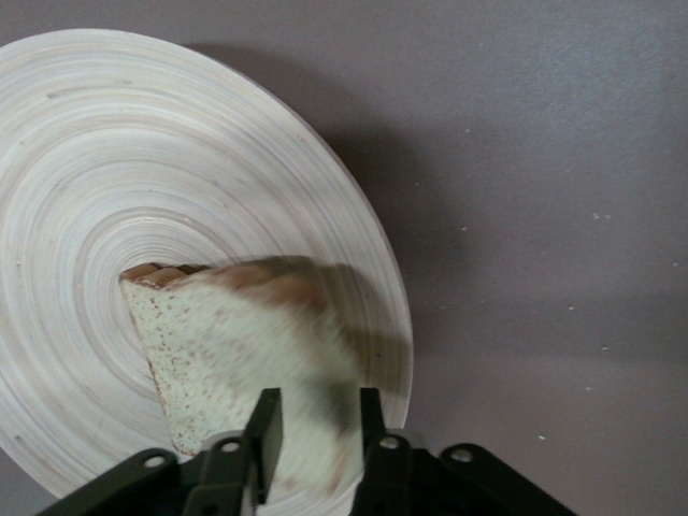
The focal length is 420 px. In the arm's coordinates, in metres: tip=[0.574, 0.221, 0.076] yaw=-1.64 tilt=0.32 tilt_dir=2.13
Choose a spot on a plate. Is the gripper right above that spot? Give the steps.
Plate: at (144, 153)
Going straight down, the gripper lands at: (332, 383)
Gap right in the picture: about -0.107 m
Gap up in the picture: about 0.096 m
Picture right, in the arm's axes = (cos(yaw), sin(yaw)) = (cos(-1.64), sin(-1.64)) = (-0.069, -0.998)
Picture up, in the arm's axes = (-sin(yaw), cos(yaw)) = (0.998, -0.069)
Move = gap right * picture right + gap up * picture up = -0.107 * (-0.069, -0.998) + 0.096 * (0.998, -0.069) = (0.103, 0.100) m
Goal = tip + move = (0.574, 0.221) + (0.103, 0.100) = (0.677, 0.321) m
Length of the move = sqrt(0.103^2 + 0.100^2) = 0.144 m
Lined up (within 0.02 m)? 0.144 >= 0.02, so no
